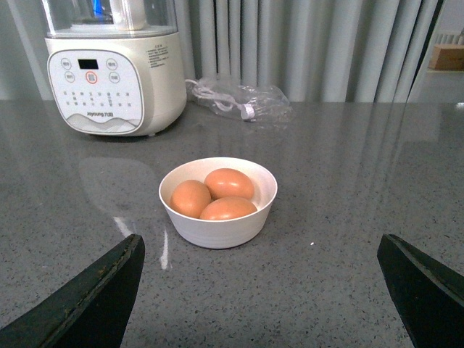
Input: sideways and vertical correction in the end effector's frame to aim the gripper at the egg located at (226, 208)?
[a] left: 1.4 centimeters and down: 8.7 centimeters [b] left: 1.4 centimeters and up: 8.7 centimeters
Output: [a]
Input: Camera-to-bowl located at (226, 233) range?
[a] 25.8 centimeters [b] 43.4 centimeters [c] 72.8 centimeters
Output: [a]
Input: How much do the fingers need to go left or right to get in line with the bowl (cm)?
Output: left: 1.4 centimeters
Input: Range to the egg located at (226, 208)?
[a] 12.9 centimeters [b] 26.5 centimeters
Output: [b]
